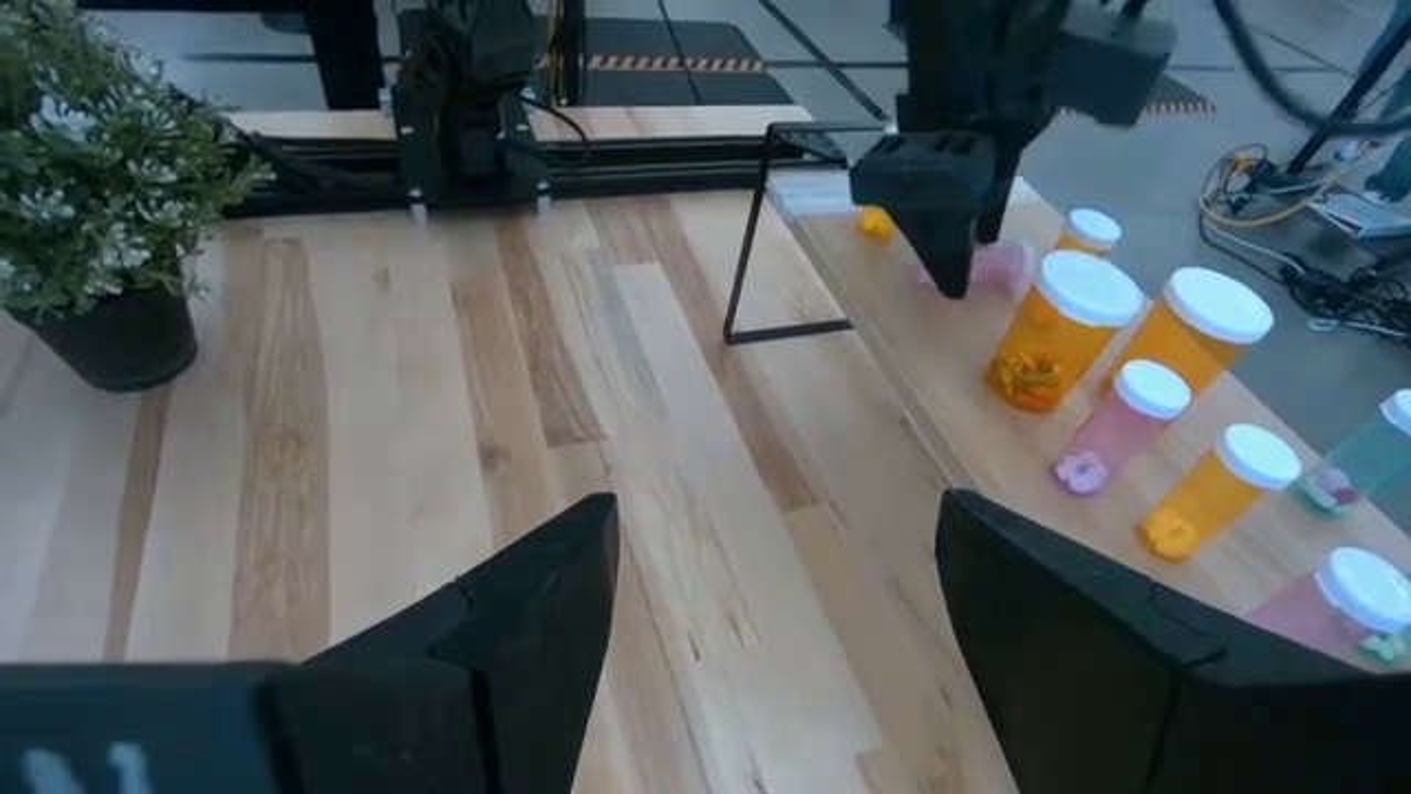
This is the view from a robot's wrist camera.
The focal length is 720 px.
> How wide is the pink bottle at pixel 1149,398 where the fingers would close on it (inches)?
1.0 in
